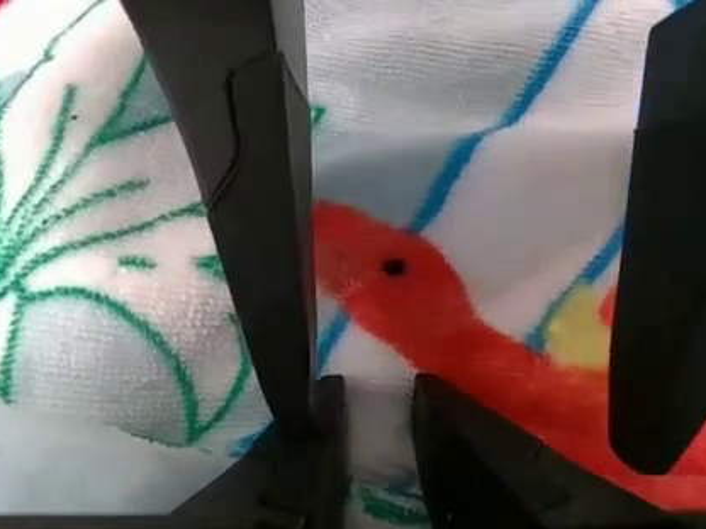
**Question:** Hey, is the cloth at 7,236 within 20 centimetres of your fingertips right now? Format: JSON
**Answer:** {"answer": true}

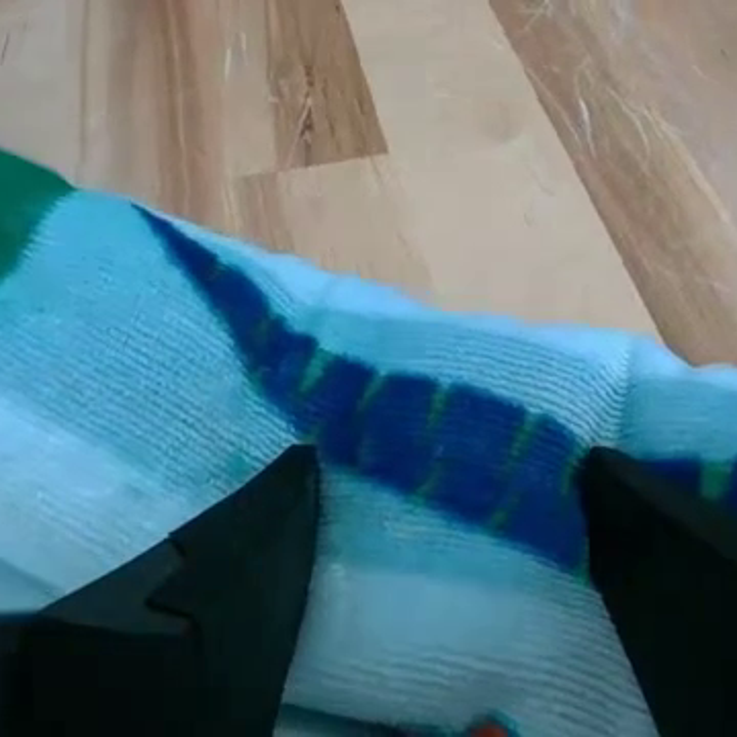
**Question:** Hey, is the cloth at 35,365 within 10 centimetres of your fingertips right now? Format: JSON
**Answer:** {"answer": true}

